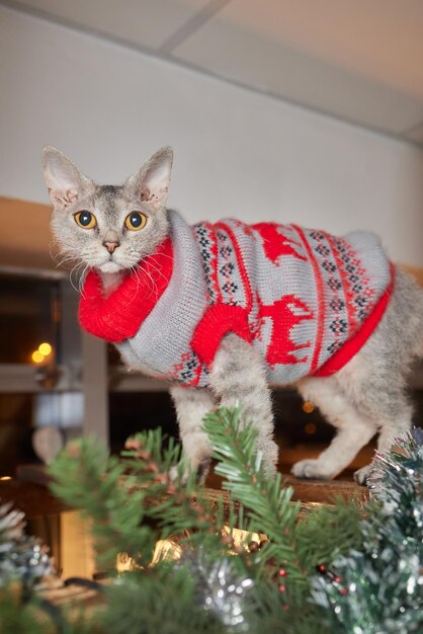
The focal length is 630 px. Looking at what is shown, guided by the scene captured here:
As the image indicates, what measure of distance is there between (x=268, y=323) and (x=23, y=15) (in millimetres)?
787

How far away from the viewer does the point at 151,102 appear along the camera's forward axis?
130 centimetres

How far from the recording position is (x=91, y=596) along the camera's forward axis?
344mm

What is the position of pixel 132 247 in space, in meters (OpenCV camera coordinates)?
(-0.09, -0.08, 0.72)

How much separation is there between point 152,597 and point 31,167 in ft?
3.27

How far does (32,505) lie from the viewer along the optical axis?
89 cm

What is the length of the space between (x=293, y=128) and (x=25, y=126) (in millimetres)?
677

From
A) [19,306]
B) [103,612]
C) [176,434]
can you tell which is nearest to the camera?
[103,612]

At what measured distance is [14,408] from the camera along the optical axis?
2021 mm

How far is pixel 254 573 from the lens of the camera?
1.17 ft

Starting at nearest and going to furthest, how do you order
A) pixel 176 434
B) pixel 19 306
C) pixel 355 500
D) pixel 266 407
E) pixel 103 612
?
1. pixel 103 612
2. pixel 355 500
3. pixel 266 407
4. pixel 176 434
5. pixel 19 306

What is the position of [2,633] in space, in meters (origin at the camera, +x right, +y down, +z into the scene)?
(-0.08, 0.12, 0.24)

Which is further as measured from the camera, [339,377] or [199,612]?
[339,377]

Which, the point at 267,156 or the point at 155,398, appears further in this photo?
the point at 155,398

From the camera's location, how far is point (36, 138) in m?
1.15

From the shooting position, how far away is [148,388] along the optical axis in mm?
2189

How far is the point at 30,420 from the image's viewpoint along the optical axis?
6.68 feet

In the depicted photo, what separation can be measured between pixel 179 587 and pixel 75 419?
69.9 inches

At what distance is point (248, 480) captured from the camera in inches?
14.3

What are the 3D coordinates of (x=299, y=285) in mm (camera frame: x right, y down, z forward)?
(112, -41, 803)

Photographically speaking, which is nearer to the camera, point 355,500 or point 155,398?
point 355,500

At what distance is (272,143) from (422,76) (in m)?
0.36

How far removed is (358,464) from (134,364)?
56 centimetres
